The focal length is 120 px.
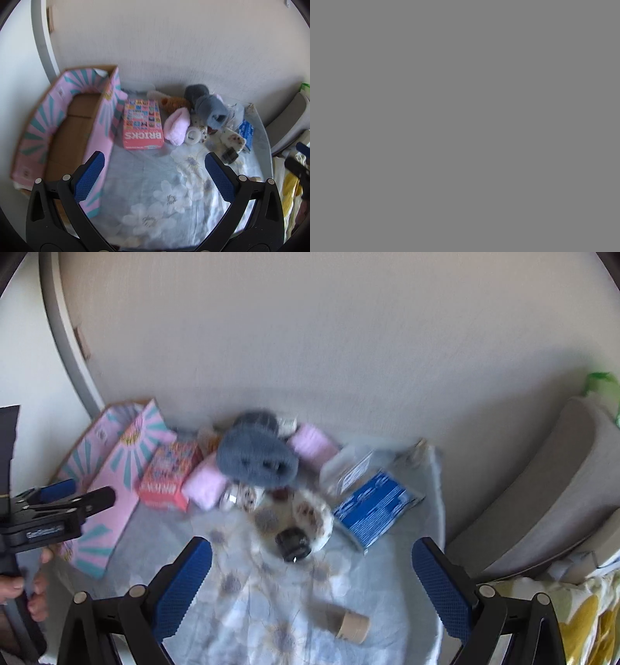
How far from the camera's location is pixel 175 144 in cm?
25.0

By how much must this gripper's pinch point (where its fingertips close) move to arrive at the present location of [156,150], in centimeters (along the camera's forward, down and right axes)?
(10.7, 1.3, 0.5)

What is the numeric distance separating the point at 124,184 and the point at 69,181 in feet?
0.467

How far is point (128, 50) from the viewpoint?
244 mm

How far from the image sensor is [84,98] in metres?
0.307

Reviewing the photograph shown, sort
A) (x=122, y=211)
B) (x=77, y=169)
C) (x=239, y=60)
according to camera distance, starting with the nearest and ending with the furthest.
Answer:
1. (x=77, y=169)
2. (x=122, y=211)
3. (x=239, y=60)

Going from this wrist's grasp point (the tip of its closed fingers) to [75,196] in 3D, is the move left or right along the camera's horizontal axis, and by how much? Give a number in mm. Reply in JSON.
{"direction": "left", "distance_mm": 51}

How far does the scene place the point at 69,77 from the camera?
0.845ft

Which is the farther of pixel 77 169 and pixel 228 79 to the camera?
pixel 228 79

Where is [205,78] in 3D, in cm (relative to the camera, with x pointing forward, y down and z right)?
(29.9, -13.7, 14.6)

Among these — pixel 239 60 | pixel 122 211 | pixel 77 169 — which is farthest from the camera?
pixel 239 60

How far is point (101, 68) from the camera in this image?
0.854 ft

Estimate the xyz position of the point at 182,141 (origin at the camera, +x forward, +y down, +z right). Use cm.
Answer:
(25.6, 3.3, 6.0)

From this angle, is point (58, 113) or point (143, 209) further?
point (58, 113)

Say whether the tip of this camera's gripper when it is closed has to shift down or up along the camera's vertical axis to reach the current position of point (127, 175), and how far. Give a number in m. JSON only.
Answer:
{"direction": "down", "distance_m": 0.054}

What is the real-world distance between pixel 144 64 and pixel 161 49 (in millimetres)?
62

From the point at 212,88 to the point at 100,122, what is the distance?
1.051 ft

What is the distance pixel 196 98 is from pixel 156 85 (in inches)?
4.90

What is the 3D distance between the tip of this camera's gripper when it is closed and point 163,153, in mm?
107

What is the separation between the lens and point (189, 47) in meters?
0.230

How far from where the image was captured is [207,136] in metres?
0.271

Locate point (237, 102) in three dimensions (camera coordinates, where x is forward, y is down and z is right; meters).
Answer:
(0.353, -0.085, 0.302)

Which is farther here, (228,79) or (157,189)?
(228,79)

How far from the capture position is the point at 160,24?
7.49 inches

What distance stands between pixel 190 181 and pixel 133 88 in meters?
0.289

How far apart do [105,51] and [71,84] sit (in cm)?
14.4

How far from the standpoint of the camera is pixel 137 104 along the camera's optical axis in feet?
0.905
